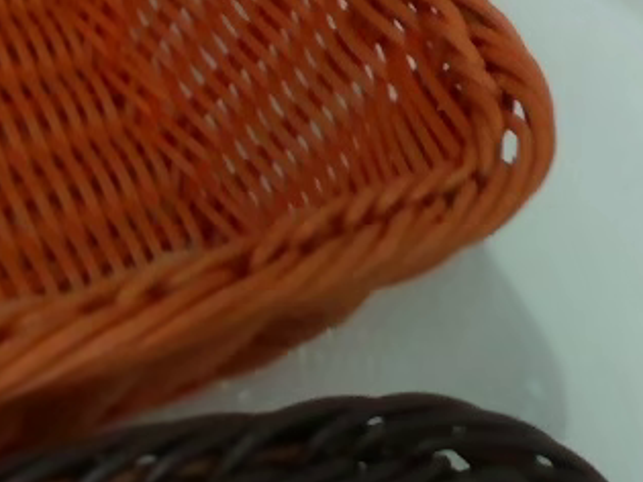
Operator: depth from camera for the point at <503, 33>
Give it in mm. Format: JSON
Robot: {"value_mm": 238}
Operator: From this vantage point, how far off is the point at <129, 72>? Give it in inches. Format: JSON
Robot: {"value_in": 12.2}
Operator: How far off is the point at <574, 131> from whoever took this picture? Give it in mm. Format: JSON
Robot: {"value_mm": 354}
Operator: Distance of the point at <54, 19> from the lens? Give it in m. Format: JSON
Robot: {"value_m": 0.320}
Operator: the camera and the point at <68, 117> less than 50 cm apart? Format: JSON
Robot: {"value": true}
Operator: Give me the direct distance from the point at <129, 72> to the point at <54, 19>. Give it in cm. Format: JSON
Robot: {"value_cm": 2.7}
